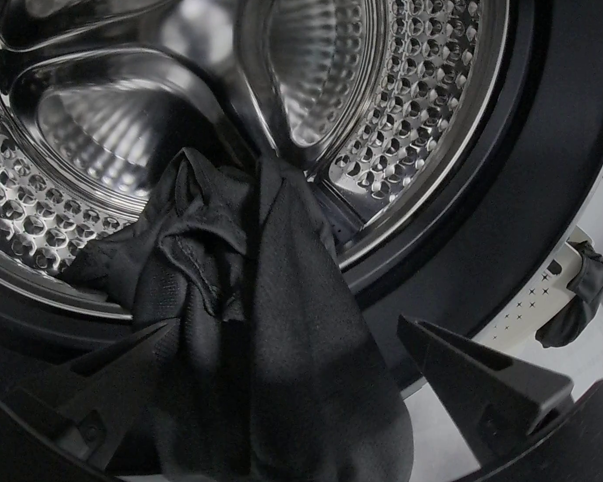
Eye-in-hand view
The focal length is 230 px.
- The spot at pixel (93, 109) and the spot at pixel (310, 126): which is further from the camera?
- the spot at pixel (310, 126)
- The spot at pixel (487, 117) and the spot at pixel (300, 159): which is further from the camera?
- the spot at pixel (300, 159)
- The spot at pixel (152, 114) and the spot at pixel (399, 241): which is further from the camera?
- the spot at pixel (152, 114)
